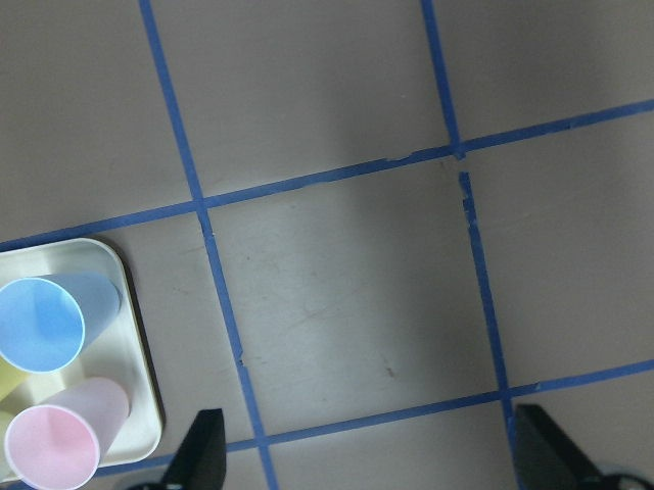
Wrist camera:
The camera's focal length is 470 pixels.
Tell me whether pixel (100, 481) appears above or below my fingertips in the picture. below
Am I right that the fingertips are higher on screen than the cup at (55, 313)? no
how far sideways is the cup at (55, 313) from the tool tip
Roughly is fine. left 9 inches
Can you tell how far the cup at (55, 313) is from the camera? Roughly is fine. 15 inches
